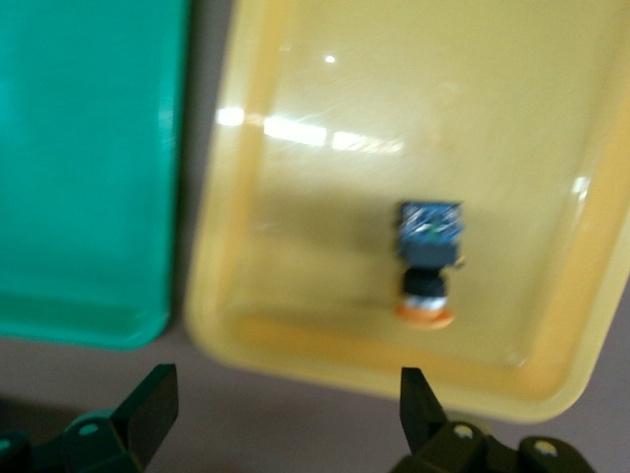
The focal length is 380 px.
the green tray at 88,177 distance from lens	25 cm
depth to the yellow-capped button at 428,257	23 cm
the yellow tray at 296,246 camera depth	26 cm
